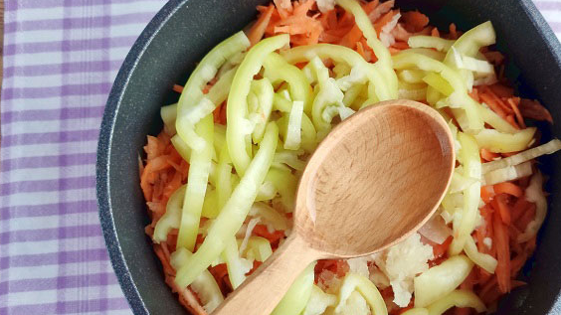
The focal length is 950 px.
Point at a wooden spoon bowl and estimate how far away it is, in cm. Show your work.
Location: (374, 179)
Edge pixels: (308, 242), (440, 115)
Size in the image = √((440 - 308)² + (242 - 115)²) = 183 px
Actual size ≈ 8.7 cm
Depth = focal length · actual size / size in the image = 950 · 8.7 / 183 = 45.2 cm
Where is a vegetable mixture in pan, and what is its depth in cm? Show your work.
Location: (272, 149)
Edge pixels: (164, 125), (534, 241)
Size in the image = √((534 - 164)² + (241 - 125)²) = 388 px
Actual size ≈ 19.1 cm
Depth = focal length · actual size / size in the image = 950 · 19.1 / 388 = 46.8 cm
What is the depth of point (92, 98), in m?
0.545
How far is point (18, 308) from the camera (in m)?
0.527
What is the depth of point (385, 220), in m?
0.453
